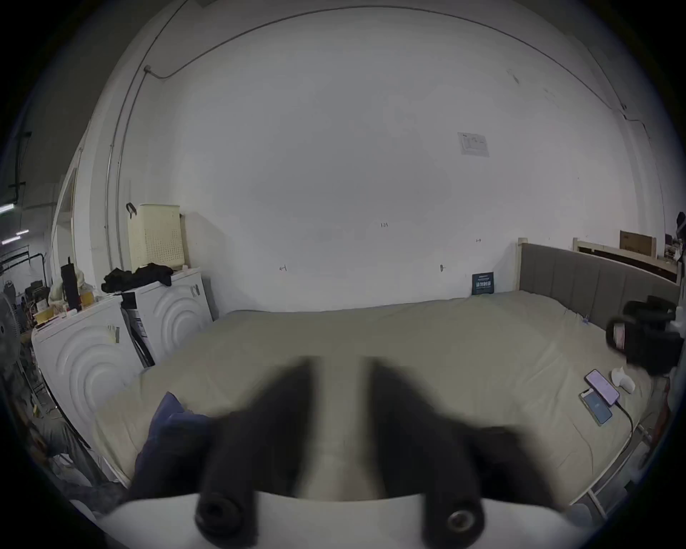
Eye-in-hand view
(1) Of the surface at [481, 348] and the surface at [504, 171], which is a longer way from the camera?
Solution: The surface at [504, 171]
(2) The surface at [490, 268] and the surface at [464, 355]: which is further from the camera?
Solution: The surface at [490, 268]
(3) how far away is the surface at [270, 232] from the camera in this shot
In cm, please. No need to be exact.
Solution: 120 centimeters
(4) I'd like the distance from the camera to the surface at [505, 250]. In cm, please. No need to be exact.
Solution: 108 centimeters
(5) So how far away from us is the surface at [386, 252] in this picture (cm)? No need to be exact.
Solution: 116 centimeters
